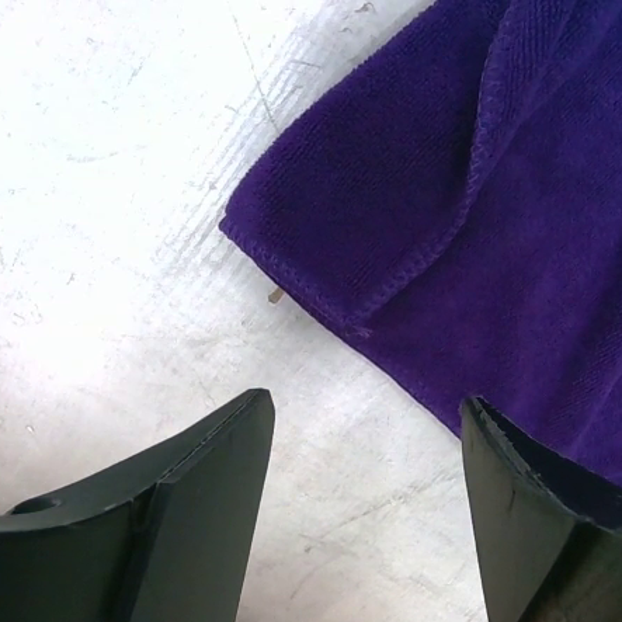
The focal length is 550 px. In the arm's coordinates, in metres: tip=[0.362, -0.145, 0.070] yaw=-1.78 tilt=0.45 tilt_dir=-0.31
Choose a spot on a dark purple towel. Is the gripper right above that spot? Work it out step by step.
Dark purple towel: at (559, 209)
Spot straight below the gripper: (364, 335)
Gap right in the picture: about 0.064 m
Gap up in the picture: about 0.042 m
Picture right, in the arm's axes = (cos(yaw), sin(yaw)) = (cos(-1.78), sin(-1.78)) = (-0.208, -0.978)
Picture up, in the arm's axes = (-sin(yaw), cos(yaw)) = (0.978, -0.208)
Move = gap right * picture right + gap up * picture up = 0.064 * (-0.208, -0.978) + 0.042 * (0.978, -0.208) = (0.028, -0.071) m
Target = tip + move = (0.362, -0.145) + (0.028, -0.071) = (0.390, -0.216) m
Length of the move = sqrt(0.028^2 + (-0.071)^2) = 0.076 m
Lined up (within 0.02 m)? 0.076 >= 0.02, so no
